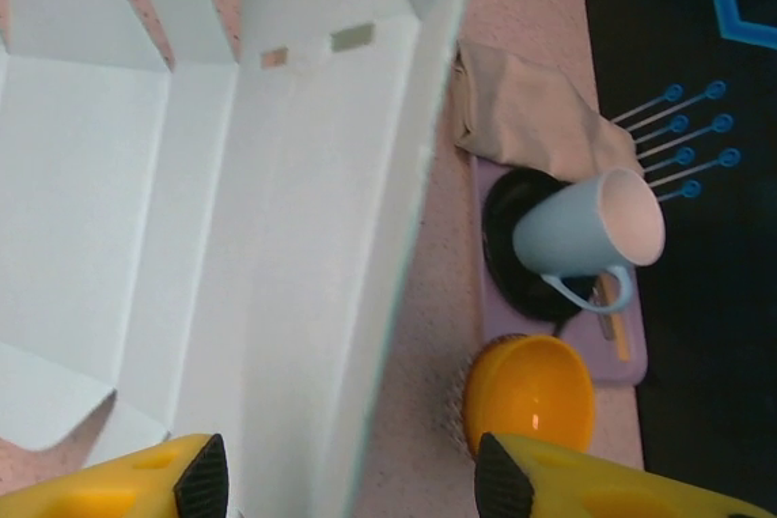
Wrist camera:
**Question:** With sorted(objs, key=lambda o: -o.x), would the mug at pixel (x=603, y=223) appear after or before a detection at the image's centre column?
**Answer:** before

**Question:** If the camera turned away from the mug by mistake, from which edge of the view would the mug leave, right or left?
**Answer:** right

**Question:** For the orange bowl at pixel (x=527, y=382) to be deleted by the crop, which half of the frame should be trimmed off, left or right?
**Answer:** right

